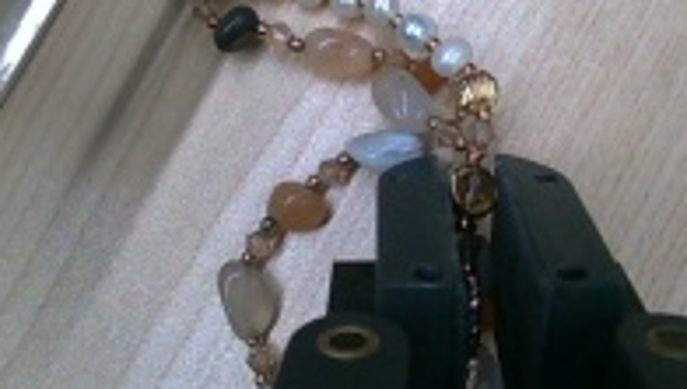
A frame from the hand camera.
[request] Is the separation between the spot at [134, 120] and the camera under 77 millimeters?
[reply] No
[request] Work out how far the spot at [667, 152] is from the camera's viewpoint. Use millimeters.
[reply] 110
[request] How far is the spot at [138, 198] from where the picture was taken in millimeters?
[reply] 121
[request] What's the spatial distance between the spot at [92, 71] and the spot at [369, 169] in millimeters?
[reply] 48
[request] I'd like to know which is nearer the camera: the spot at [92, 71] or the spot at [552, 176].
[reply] spot at [552, 176]
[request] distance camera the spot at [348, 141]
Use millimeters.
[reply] 117
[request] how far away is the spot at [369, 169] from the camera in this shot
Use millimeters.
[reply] 114
